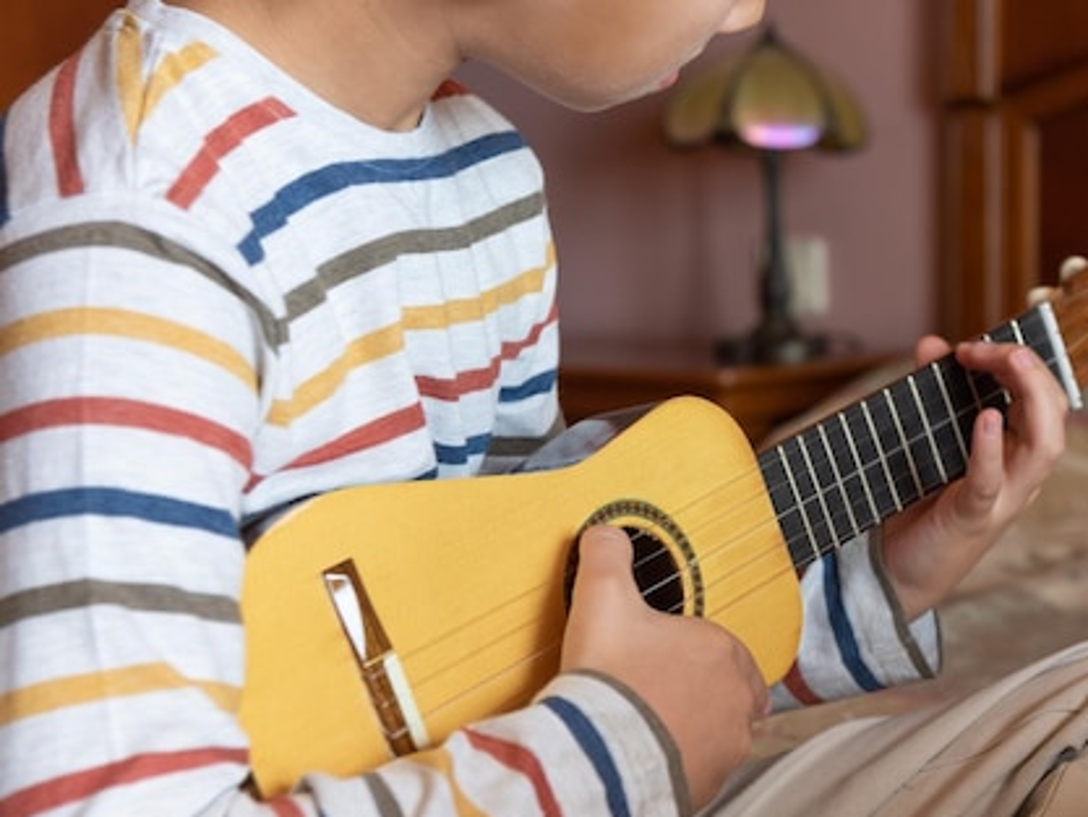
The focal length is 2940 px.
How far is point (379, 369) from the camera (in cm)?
142.3
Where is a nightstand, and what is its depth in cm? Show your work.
Position in the image: (703, 379)
Edge pixels: (562, 379), (898, 358)
Size in pixels = √((898 − 562)² + (379 − 358)²) = 337 px
True size ≈ 33.6 cm
Distance = focal length × true size ÷ size in pixels = 2940 × 33.6 ÷ 337 = 293.1 cm
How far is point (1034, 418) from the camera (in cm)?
166.1
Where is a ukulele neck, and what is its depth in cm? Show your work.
Position in the image: (893, 445)
Edge pixels: (778, 520), (1057, 332)
Size in pixels = √((1057 − 778)² + (520 − 332)²) = 336 px
True size ≈ 19.2 cm
Distance = focal length × true size ÷ size in pixels = 2940 × 19.2 ÷ 336 = 168.0 cm
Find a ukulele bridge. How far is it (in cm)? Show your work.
Position in the image: (377, 661)
Edge pixels: (337, 565), (413, 750)
Size in pixels = √((413 − 337)² + (750 − 565)²) = 200 px
True size ≈ 9.5 cm
Distance = focal length × true size ÷ size in pixels = 2940 × 9.5 ÷ 200 = 139.7 cm
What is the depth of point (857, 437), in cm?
167.1
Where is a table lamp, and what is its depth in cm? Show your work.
Position in the image: (770, 129)
Edge pixels: (760, 35), (778, 361)
Size in pixels = √((778 − 760)² + (361 − 35)²) = 326 px
True size ≈ 32.3 cm
Distance = focal length × true size ÷ size in pixels = 2940 × 32.3 ÷ 326 = 291.3 cm
